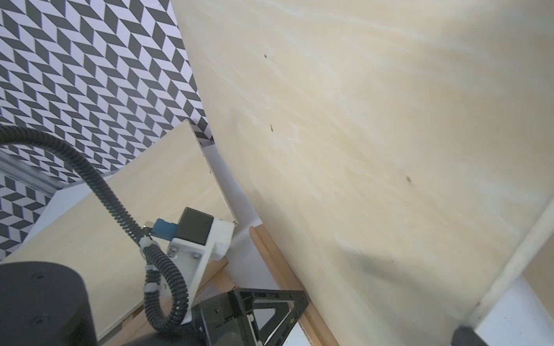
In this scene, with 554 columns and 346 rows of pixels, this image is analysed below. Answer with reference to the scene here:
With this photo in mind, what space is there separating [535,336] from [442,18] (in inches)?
12.01

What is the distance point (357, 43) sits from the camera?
8.0 cm

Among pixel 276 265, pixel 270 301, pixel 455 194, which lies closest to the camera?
pixel 455 194

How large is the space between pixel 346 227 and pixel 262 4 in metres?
0.106

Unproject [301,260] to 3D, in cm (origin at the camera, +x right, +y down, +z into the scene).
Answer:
(2.4, 7.7, 24.0)

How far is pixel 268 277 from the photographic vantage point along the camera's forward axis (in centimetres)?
35.0

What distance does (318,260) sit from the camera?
19.2 centimetres

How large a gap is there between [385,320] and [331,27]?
0.130 meters

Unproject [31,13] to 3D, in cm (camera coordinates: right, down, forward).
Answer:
(-36.0, -22.0, 48.4)

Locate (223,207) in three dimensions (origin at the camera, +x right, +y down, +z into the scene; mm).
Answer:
(-78, 51, 422)

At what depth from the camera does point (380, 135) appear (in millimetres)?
83

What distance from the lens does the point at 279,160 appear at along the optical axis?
7.31 inches

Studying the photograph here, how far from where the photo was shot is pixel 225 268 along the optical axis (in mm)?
385

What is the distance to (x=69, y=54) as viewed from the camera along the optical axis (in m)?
0.527

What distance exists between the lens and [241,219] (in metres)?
0.421

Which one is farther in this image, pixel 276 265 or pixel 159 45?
pixel 159 45

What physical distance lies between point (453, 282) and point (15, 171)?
0.965 m

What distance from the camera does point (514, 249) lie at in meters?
0.054

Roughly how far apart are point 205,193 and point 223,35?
0.990 feet

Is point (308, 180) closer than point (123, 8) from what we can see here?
Yes

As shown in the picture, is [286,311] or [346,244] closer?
[346,244]

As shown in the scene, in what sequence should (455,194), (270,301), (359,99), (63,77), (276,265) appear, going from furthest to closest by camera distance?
(63,77), (276,265), (270,301), (359,99), (455,194)

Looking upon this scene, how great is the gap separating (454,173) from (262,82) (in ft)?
0.407
